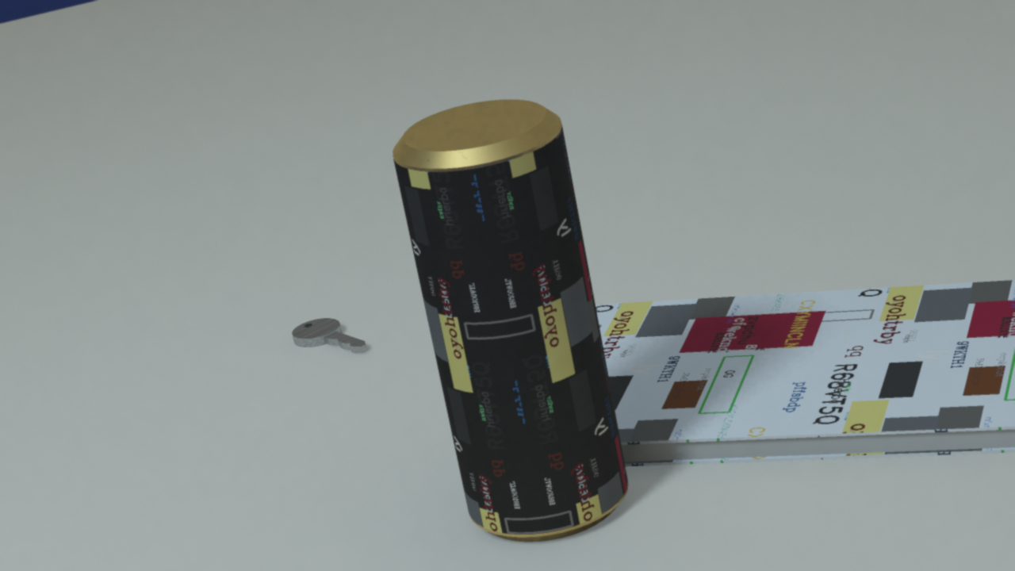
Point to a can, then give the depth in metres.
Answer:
(512, 318), 0.748 metres

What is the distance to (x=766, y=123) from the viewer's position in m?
1.116

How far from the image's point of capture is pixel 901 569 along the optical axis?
723mm

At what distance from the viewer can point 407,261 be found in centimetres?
103.6

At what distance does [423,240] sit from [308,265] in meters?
0.311

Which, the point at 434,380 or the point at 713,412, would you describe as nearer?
the point at 713,412

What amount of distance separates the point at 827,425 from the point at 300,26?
694 mm

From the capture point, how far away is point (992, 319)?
851 millimetres

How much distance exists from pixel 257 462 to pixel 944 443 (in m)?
0.247

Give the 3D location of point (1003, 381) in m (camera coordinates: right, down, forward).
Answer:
(0.163, 0.032, 0.805)

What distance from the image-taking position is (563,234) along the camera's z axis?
2.457 ft

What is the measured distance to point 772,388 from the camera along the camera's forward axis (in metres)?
0.833

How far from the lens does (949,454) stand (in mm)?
785

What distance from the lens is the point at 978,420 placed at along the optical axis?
78.3 centimetres

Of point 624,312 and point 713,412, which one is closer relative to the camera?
point 713,412

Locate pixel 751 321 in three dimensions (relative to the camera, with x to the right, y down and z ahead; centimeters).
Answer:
(8.9, 1.3, 88.8)

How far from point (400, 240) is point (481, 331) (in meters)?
0.315
